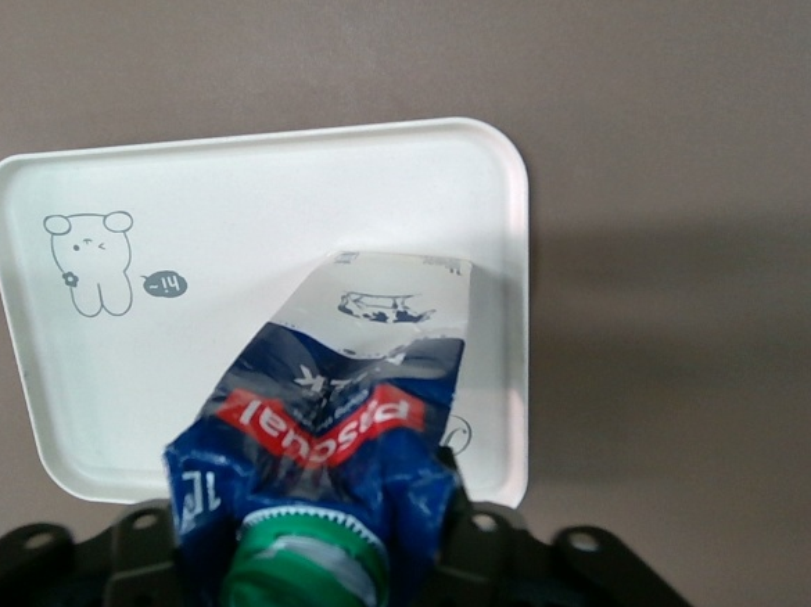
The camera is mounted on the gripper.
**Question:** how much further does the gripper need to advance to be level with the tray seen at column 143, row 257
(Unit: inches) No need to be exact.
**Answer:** 6 inches

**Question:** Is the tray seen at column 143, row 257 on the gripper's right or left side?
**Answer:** left

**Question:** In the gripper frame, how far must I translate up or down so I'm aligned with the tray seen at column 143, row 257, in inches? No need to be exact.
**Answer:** 2 inches up

